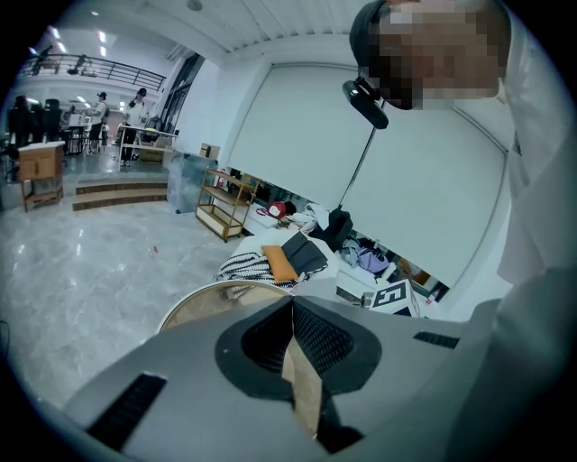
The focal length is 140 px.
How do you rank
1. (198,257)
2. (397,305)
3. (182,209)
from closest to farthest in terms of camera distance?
(397,305) → (198,257) → (182,209)

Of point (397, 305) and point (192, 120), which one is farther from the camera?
point (192, 120)

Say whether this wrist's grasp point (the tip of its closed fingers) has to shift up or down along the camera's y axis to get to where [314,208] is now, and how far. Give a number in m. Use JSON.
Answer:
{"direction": "up", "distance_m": 0.266}

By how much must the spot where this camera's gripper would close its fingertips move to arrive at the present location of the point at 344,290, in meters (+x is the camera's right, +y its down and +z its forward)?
(0.567, 0.562, 1.169)

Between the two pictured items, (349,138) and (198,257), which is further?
(349,138)

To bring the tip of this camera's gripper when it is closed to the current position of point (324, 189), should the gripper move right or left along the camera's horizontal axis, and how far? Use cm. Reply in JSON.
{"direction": "right", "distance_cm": 37.8}

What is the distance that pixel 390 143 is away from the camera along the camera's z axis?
3.424ft

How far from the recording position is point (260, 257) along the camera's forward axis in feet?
3.554

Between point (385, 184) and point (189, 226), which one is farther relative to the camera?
point (189, 226)

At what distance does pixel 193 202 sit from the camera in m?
1.647

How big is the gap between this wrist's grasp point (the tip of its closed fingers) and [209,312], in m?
0.520

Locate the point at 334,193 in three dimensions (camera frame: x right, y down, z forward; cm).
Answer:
(48.7, -39.7, 140.3)

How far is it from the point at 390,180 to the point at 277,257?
1.311 m

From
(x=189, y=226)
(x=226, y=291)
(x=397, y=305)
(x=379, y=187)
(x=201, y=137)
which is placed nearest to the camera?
(x=397, y=305)

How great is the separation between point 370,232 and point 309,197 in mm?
766

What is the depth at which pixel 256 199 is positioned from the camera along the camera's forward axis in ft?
6.292

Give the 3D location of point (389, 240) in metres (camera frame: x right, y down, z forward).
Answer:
(1.041, 0.105, 1.217)

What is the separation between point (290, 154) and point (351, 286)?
5.237 feet

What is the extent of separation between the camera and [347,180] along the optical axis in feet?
4.326

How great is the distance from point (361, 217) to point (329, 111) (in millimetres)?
1240

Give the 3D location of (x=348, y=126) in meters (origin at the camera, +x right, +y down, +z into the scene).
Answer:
(0.636, -1.108, 1.181)

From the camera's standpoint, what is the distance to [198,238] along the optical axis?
1.292m

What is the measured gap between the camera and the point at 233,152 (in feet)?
5.858

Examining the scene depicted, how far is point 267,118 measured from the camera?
4.908 feet

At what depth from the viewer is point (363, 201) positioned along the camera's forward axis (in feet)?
4.177

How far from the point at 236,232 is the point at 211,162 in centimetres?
101.6

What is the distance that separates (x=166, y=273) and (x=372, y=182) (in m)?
1.966
